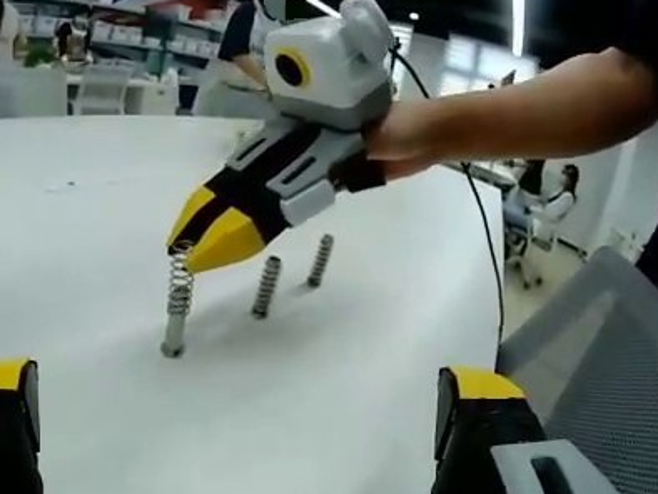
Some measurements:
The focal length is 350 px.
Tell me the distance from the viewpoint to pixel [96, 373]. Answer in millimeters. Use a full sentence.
Pixel [96, 373] has a depth from the camera of 184 mm.
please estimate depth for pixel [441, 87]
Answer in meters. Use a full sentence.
Measured from the camera, pixel [441, 87] is 4.864 m away.
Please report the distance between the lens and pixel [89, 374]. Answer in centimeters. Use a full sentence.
From the lens, pixel [89, 374] is about 18.1 cm away.
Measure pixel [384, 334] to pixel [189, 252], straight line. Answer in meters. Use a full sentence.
The direct distance between pixel [384, 334] and pixel [189, 252] works out to 0.210 m.
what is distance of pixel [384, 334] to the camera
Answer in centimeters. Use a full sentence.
The depth of pixel [384, 334] is 33.6 cm.
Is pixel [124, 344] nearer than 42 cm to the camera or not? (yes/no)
yes
